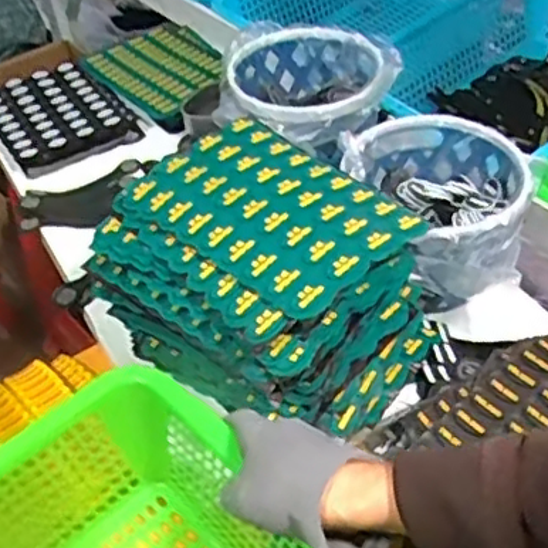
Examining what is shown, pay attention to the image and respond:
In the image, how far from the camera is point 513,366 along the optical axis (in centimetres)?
63.4

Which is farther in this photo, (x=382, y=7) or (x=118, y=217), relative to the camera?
(x=382, y=7)

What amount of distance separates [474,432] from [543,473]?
20.3 cm

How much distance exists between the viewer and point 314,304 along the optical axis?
1.725 ft

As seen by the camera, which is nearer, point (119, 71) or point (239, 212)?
point (239, 212)

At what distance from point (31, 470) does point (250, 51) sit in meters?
0.53

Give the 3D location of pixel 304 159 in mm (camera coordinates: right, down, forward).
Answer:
(24, -91, 636)

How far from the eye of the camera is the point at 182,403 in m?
0.56

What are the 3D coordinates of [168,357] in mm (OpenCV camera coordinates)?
(-87, 68, 651)

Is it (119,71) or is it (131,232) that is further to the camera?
(119,71)

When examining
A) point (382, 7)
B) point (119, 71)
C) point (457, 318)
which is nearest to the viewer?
point (457, 318)

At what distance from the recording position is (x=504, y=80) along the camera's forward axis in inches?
40.45

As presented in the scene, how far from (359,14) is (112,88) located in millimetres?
429

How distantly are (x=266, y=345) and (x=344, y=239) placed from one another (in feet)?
0.32

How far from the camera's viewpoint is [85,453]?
0.57 metres

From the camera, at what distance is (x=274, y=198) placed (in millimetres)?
597

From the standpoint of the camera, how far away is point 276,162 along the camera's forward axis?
2.087 ft

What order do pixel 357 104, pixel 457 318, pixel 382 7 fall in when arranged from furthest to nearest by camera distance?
pixel 382 7 → pixel 357 104 → pixel 457 318

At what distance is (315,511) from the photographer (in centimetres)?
44.6

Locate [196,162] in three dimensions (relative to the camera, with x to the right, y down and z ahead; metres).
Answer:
(-0.061, -0.088, 0.637)

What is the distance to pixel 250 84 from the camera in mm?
917

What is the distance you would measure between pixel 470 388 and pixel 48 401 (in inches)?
14.44

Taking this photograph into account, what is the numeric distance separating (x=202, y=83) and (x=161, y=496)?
59.4 cm
